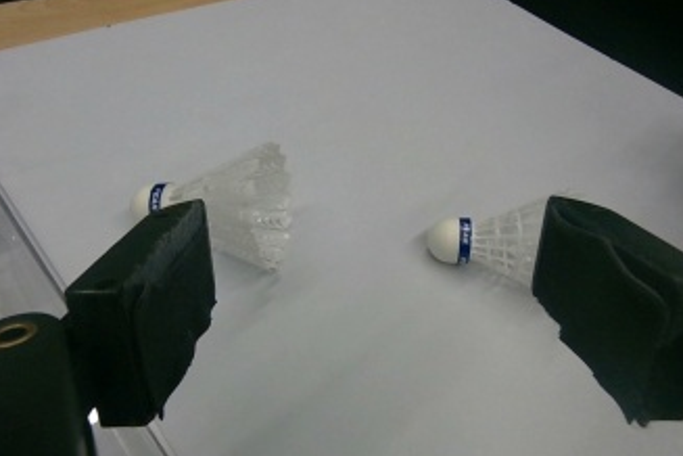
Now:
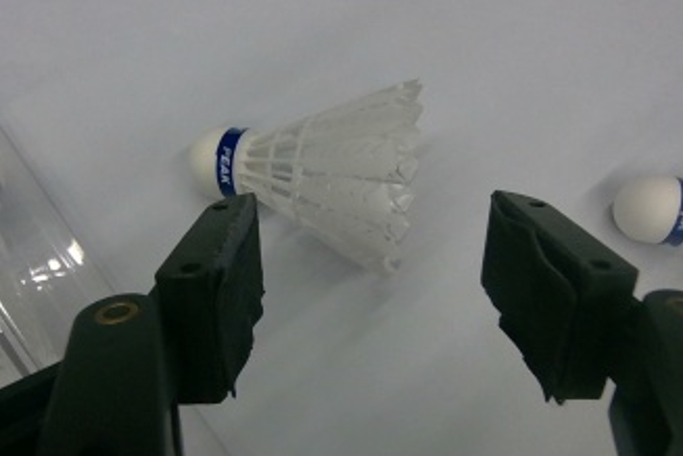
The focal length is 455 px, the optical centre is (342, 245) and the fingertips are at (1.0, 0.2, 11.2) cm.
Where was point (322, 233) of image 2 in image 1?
[229, 247]
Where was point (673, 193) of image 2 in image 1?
[454, 224]
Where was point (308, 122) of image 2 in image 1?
[206, 174]
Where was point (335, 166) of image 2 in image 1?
[228, 200]
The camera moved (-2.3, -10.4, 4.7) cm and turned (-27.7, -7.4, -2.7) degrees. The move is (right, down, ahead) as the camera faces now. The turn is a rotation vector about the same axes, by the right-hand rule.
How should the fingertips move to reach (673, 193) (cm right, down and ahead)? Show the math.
Match in image 1: (454, 224)
Lens distortion: small
With the camera's turn undone = (454, 224) rotated by (27.7, 7.4, 2.7) degrees = (550, -20)
Disparity in y = -20 - 193 = -213 px
Pixels from centre = -20 - 245 = -265 px
Depth = (focal length * move down - pixels from centre * move ahead) / disparity = (455 * (-10.4) - (-265) * 4.7) / (-213) = (-4732 - (-1245.5)) / (-213) = -3486.5 / (-213) = 16.4 cm
Right of the camera = (x - centre x) * depth / focal length = (673 - 342) * 16.4 / 455 = 11.9 cm
Down from the camera = (y - centre y) * depth / focal length = (193 - 245) * 16.4 / 455 = -1.9 cm
From the fingertips = (right, down, depth) - fingertips = (11.9, -1.9, 16.4) - (1.0, 0.2, 11.2) = (10.9, -2.1, 5.2) cm
Is that point where the fingertips would close? no
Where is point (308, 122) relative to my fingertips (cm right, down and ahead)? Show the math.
Match in image 1: (206, 174)
Lens distortion: small
With the camera's turn undone = (206, 174) rotated by (27.7, 7.4, 2.7) degrees = (256, -92)
Disparity in y = -92 - 122 = -214 px
Pixels from centre = -92 - 245 = -337 px
Depth = (focal length * move down - pixels from centre * move ahead) / disparity = (455 * (-10.4) - (-337) * 4.7) / (-214) = (-4732 - (-1583.9)) / (-214) = -3148.1 / (-214) = 14.7 cm
Right of the camera = (x - centre x) * depth / focal length = (308 - 342) * 14.7 / 455 = -1.1 cm
Down from the camera = (y - centre y) * depth / focal length = (122 - 245) * 14.7 / 455 = -4.0 cm
From the fingertips = (right, down, depth) - fingertips = (-1.1, -4.0, 14.7) - (1.0, 0.2, 11.2) = (-2.1, -4.2, 3.5) cm
Is that point where the fingertips would close? no
